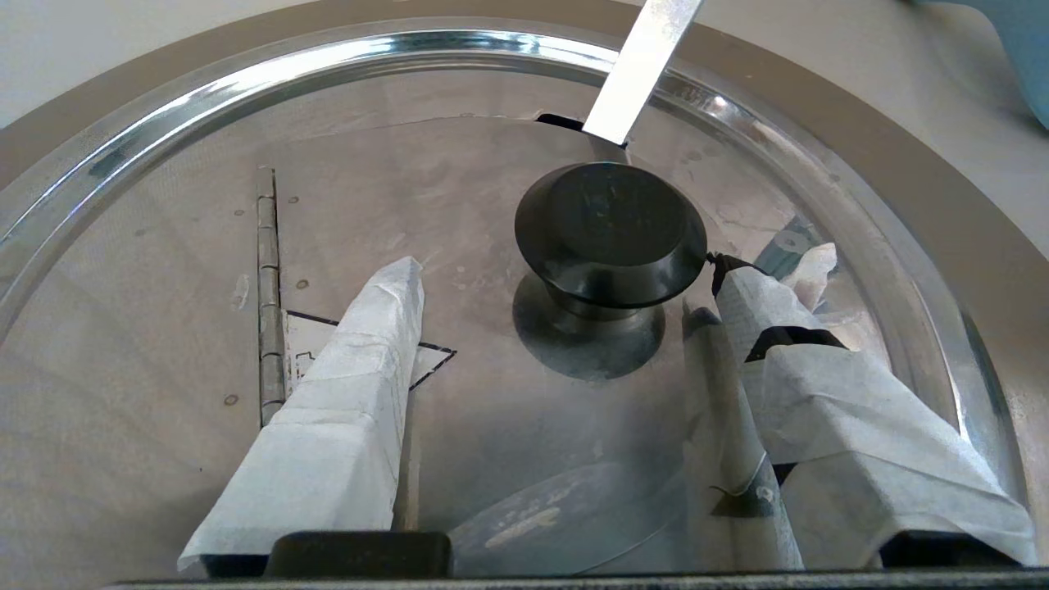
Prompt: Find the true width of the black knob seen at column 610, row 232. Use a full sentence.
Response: The width of the black knob seen at column 610, row 232 is 41 mm.

